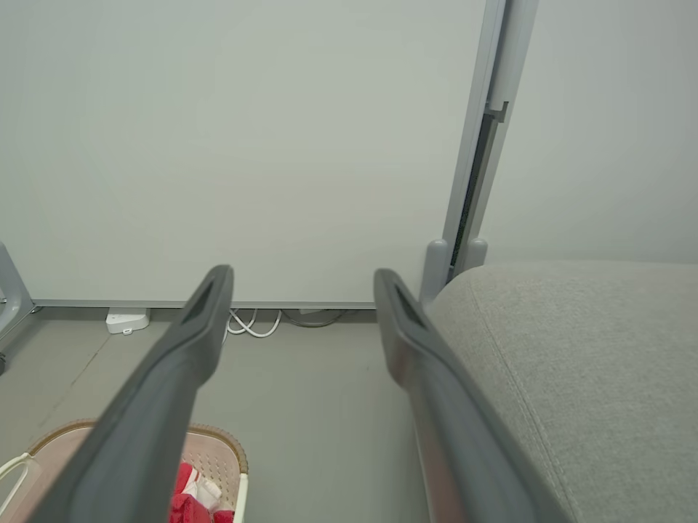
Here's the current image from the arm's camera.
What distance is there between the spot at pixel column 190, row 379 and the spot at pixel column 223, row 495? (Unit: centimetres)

52

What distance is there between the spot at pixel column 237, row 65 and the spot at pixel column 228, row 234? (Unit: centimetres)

31

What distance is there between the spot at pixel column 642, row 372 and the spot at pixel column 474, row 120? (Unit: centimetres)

46

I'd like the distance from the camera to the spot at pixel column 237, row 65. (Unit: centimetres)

54

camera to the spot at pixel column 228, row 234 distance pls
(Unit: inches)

27

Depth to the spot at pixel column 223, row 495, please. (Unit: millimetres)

476

